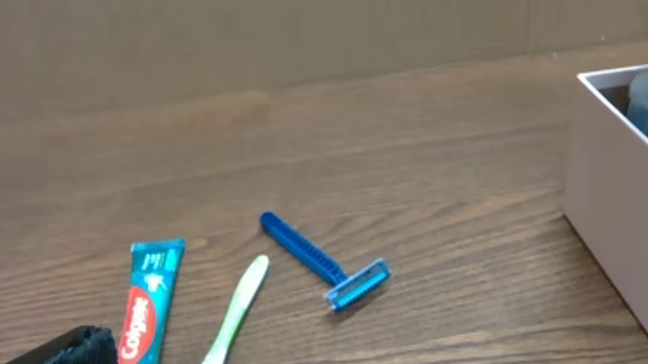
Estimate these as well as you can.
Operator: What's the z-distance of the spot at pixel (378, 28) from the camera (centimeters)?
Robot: Approx. 58.0 cm
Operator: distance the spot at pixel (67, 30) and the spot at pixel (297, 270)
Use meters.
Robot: Approx. 0.373 m
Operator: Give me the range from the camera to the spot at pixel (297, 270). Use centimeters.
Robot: Approx. 36.8 cm
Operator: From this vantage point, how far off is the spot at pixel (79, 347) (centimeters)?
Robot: Approx. 9.0 cm
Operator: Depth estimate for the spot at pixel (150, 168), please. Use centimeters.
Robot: Approx. 50.9 cm
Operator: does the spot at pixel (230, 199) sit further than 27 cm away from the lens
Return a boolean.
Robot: True
